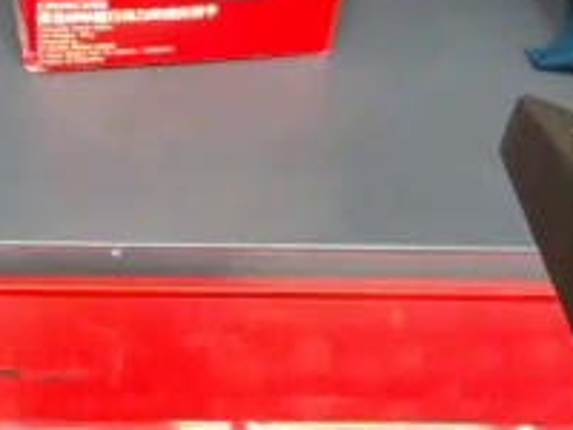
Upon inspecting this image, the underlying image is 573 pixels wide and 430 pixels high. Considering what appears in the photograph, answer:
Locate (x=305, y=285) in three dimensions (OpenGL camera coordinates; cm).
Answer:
(0.4, -1.9, -27.3)

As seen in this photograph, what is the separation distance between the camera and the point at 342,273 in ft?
0.900

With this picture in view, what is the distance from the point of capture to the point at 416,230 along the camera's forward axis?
0.932 feet

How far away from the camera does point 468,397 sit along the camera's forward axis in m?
0.297

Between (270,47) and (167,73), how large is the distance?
38mm

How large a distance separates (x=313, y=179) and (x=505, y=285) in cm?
6.2

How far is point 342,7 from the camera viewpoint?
0.363m

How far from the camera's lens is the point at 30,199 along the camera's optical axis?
0.272 metres

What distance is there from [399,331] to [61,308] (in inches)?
3.82

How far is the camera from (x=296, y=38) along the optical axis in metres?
0.337

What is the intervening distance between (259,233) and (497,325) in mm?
72

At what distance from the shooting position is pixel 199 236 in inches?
10.59

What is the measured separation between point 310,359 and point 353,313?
1.9 centimetres

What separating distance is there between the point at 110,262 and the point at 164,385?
0.042 m

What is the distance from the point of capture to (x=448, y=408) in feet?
0.974

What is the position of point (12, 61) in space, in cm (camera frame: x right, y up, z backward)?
(-9.6, 5.4, -31.7)

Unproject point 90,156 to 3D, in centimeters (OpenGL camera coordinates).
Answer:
(-6.2, 1.9, -28.9)

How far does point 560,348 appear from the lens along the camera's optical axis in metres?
0.290
